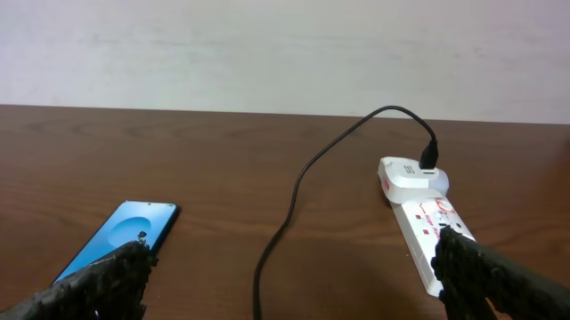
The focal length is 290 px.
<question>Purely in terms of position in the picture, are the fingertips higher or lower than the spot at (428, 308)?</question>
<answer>higher</answer>
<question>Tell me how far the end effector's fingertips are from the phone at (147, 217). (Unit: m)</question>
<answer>0.285</answer>
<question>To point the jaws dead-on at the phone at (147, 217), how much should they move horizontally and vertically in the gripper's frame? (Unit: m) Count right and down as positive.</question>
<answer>[-0.157, 0.128]</answer>
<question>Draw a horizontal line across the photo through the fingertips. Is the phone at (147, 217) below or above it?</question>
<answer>above</answer>
